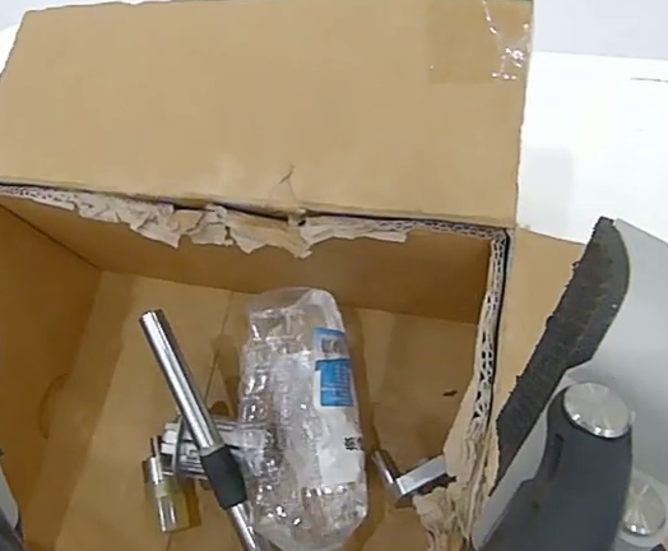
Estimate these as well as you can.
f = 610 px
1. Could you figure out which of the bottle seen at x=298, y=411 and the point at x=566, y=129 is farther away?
the point at x=566, y=129
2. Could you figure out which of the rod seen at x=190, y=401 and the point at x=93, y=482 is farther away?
the point at x=93, y=482
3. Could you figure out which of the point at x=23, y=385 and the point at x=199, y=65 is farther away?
the point at x=23, y=385
